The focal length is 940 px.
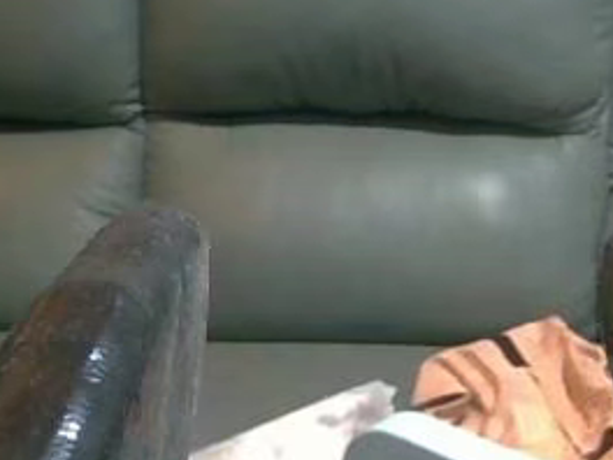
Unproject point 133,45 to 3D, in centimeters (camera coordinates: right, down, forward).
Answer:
(-19.5, -20.9, 105.6)

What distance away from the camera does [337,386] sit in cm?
91.7

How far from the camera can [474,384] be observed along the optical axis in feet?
2.845

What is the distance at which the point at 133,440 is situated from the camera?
0.068 m

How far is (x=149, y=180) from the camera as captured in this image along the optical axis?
1063 millimetres

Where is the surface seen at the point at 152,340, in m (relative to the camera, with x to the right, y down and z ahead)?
(-0.012, 0.008, 0.073)

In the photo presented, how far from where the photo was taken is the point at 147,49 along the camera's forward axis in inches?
41.49

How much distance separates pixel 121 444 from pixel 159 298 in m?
0.016

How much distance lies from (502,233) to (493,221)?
0.62 inches

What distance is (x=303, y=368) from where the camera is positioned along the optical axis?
37.54 inches

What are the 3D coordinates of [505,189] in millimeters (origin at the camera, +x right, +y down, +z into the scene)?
(213, -44, 1004)

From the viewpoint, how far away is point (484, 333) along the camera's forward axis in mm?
995

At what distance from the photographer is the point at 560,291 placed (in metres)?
0.998

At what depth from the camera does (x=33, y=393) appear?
0.214 feet

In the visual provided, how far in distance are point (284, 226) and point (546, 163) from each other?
295mm
